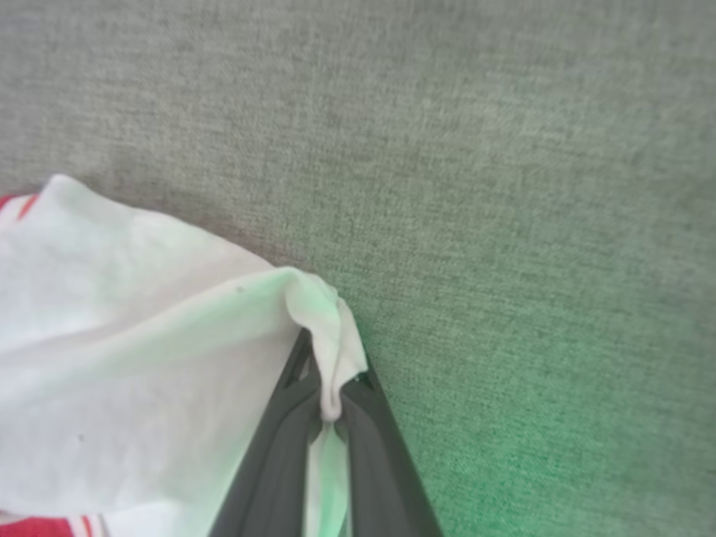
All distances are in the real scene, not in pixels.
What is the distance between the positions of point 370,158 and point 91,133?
76 mm

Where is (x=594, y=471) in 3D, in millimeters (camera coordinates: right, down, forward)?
(54, 46, 84)

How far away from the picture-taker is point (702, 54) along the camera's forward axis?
77 mm

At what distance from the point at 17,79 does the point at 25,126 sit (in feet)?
0.045

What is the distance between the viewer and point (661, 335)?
0.262ft

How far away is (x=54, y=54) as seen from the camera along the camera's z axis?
0.096 m

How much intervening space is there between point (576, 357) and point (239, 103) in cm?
9.6

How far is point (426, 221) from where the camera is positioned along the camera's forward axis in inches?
3.33

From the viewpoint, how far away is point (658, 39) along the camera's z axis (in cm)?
7.8

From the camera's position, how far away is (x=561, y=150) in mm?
81

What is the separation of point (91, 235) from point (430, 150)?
85 millimetres

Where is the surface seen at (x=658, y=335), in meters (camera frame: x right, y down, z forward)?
(0.063, 0.014, 0.080)

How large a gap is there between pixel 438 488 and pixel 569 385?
39mm

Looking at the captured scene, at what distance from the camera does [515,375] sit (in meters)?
0.084

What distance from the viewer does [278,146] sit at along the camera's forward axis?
0.088m

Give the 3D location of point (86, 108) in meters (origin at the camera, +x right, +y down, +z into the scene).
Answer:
(-0.073, -0.043, 0.095)

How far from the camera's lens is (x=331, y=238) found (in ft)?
0.287

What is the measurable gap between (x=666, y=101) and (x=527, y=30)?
0.031 meters
